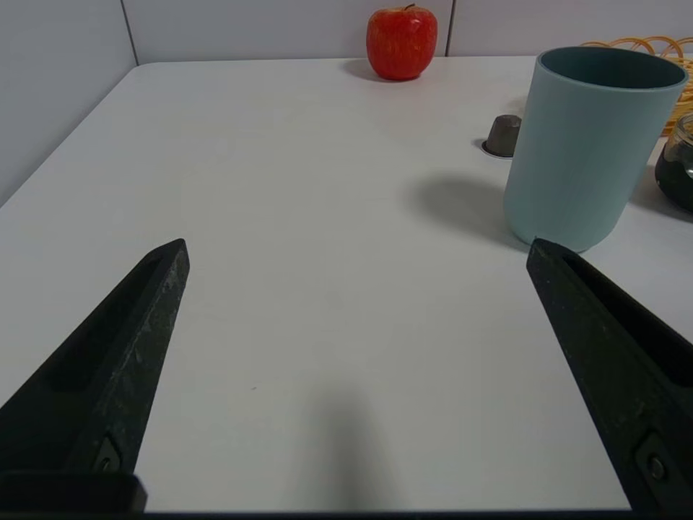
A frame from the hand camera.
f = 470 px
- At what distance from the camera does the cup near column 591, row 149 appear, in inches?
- 9 in
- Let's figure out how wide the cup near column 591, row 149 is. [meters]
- 0.07 m
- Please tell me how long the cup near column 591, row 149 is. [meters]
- 0.12 m
